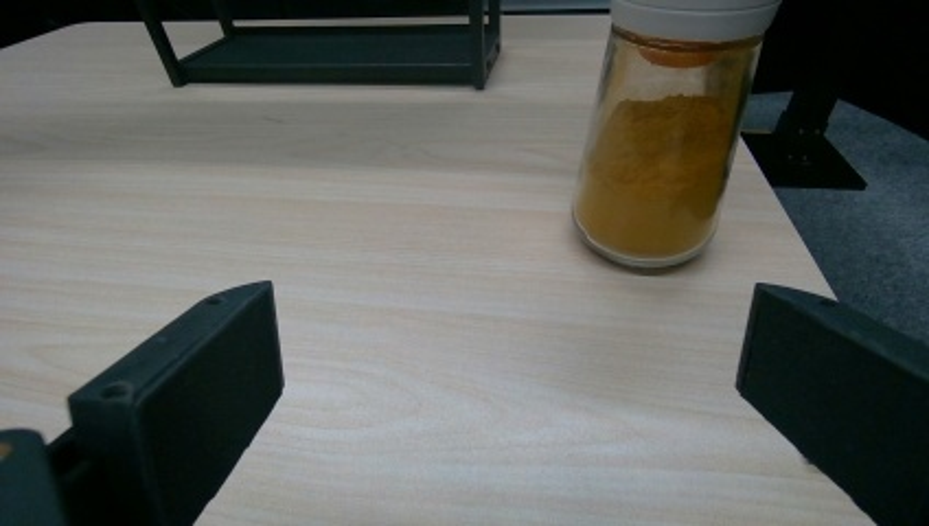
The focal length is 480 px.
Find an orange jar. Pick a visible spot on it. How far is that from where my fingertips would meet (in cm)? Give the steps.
Where the fingertips would meet: pixel (502, 290), depth ≈ 11.2 cm
Orange jar: pixel (669, 132), depth ≈ 16.3 cm
Ahead = object depth − fingertip depth = 16.3 − 11.2 = 5.1 cm
Right of the fingertips ≈ 6.1 cm
Down from the fingertips ≈ -5.1 cm
Total distance = √(ahead² + right² + down²) = √(5.1² + 6.1² + (-5.1)²) = 9.4 cm
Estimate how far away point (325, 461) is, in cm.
14.3
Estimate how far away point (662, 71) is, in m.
0.15
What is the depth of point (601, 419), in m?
0.15
